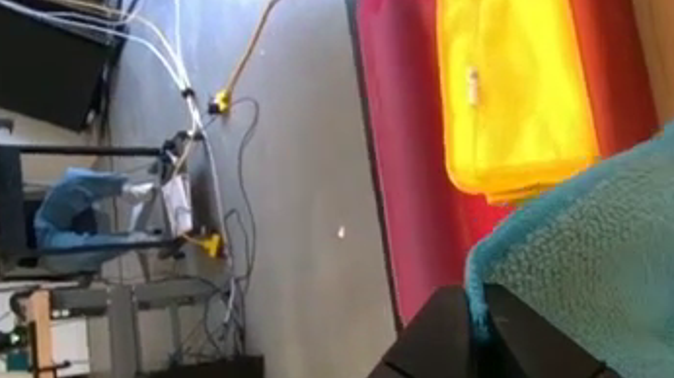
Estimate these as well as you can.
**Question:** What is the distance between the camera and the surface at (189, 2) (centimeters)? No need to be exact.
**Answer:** 361

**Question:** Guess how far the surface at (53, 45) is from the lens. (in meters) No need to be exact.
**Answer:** 4.81

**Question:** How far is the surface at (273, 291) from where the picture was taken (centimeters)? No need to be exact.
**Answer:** 274

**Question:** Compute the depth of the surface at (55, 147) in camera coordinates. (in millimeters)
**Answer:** 3471

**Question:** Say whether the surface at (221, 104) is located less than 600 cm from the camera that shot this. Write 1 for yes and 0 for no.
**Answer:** 1

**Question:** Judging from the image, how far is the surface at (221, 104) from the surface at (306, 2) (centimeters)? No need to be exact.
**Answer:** 92

